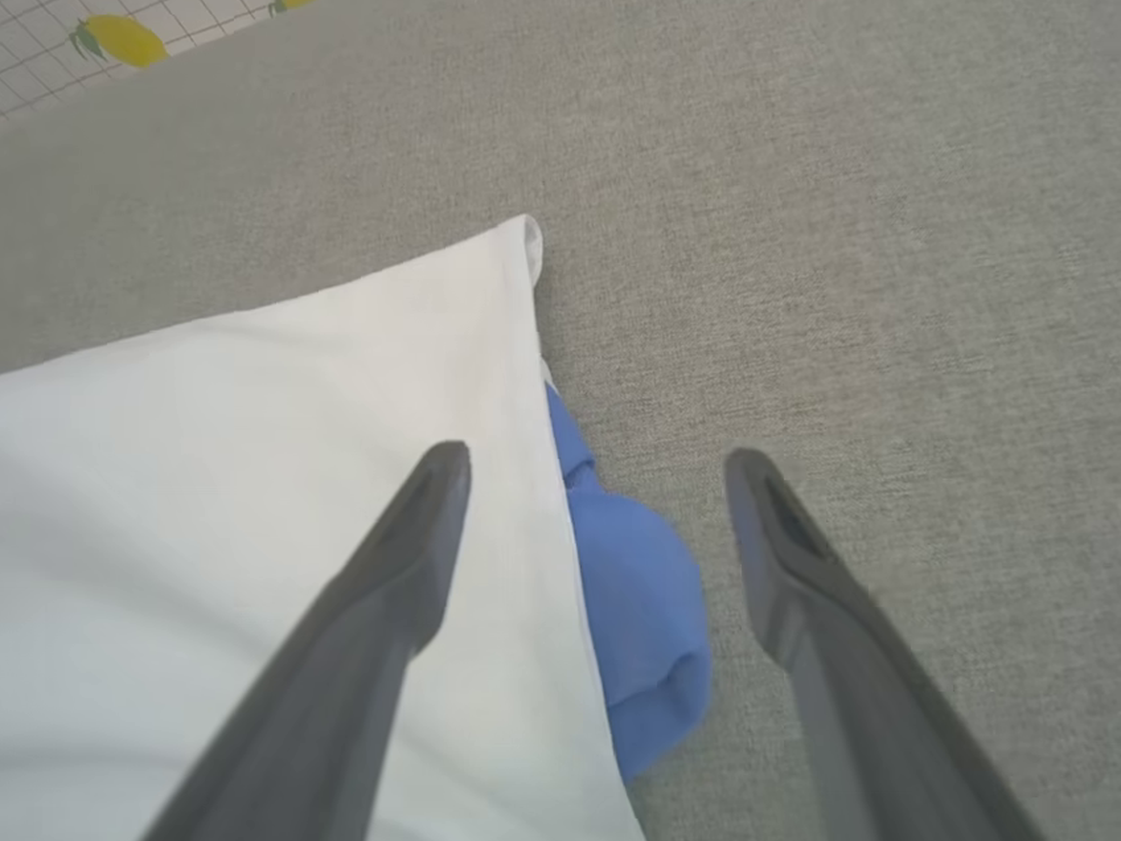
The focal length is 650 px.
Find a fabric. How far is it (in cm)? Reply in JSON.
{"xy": [640, 575], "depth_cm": 15.1}
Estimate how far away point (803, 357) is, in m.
0.18
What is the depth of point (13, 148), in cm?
39.3
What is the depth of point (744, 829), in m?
0.15
